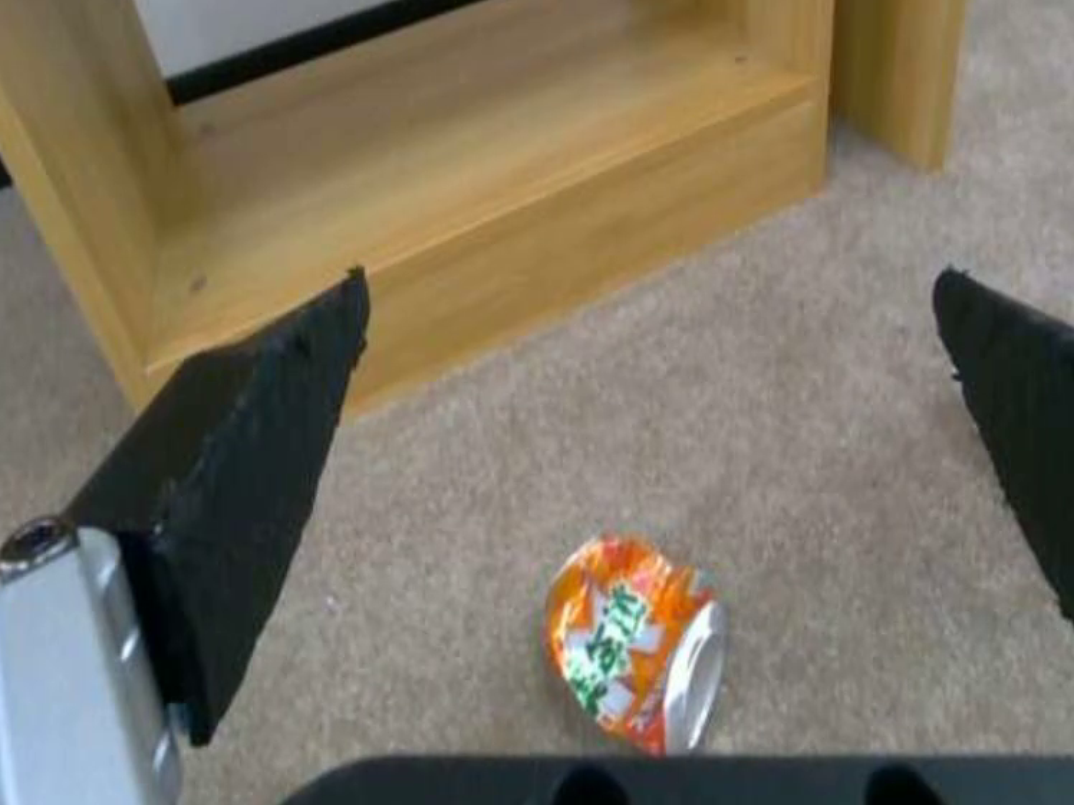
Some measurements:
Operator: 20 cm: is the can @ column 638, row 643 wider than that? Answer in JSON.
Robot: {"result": false}
